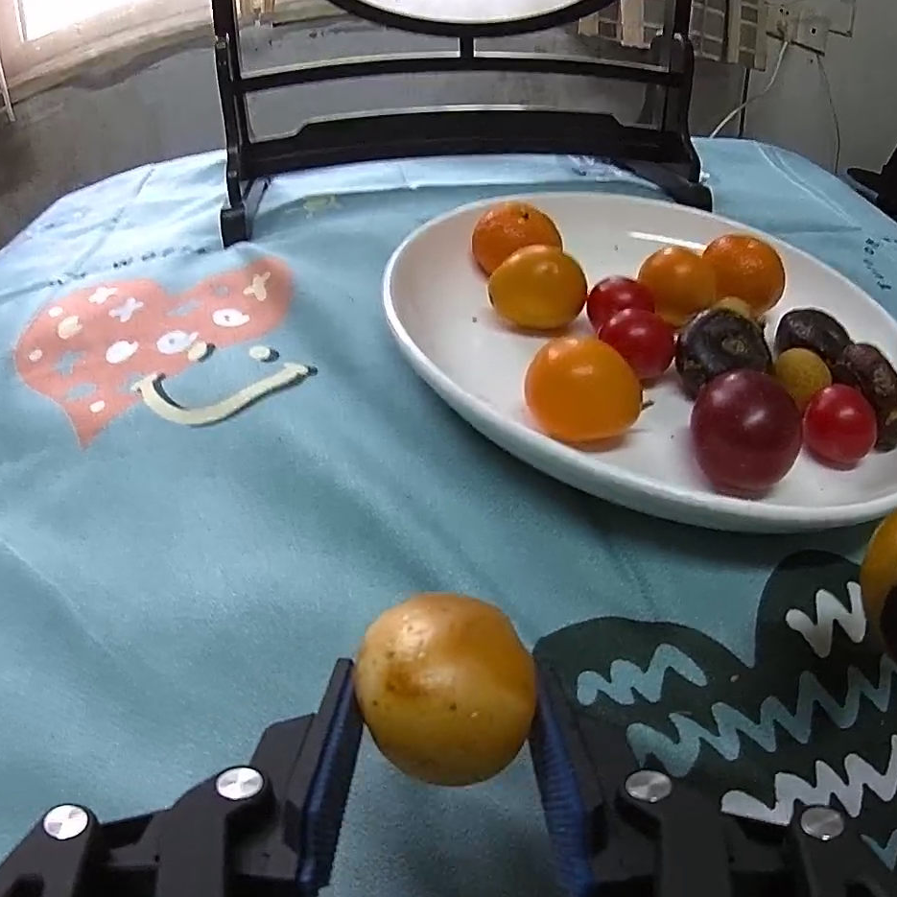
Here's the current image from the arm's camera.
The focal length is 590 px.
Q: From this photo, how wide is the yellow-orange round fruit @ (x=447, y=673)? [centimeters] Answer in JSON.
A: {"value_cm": 3.2}
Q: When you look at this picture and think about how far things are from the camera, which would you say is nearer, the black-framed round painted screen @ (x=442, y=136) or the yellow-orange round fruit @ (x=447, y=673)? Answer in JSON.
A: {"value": "yellow-orange round fruit"}
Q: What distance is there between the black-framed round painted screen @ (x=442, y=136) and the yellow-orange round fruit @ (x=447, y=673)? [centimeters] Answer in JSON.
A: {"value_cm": 42.0}
